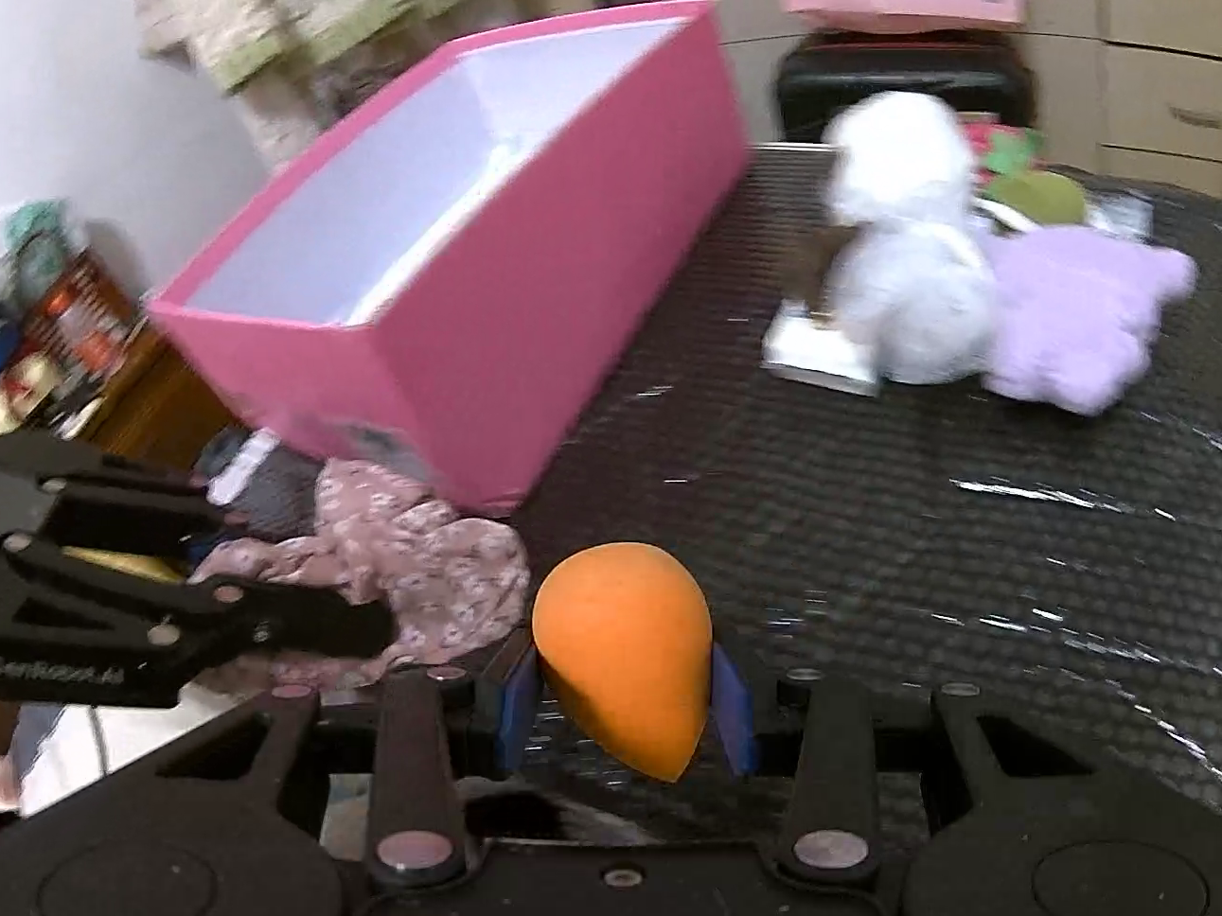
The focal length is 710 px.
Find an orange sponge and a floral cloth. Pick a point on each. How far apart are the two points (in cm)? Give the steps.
Orange sponge: pixel (618, 619), depth: about 13.1 cm
Floral cloth: pixel (454, 576), depth: about 19.7 cm
Offset in the image plane: about 4.7 cm
Depth offset = 19.7 - 13.1 = 6.6 cm
Total distance = sqrt(offset in the image plane^2 + depth offset^2) = sqrt(4.7^2 + 6.6^2) = 8.1 cm
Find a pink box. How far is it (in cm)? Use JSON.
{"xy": [429, 294], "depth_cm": 22.1}
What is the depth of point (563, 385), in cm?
29.5
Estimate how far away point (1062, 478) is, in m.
0.215
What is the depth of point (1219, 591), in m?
0.169
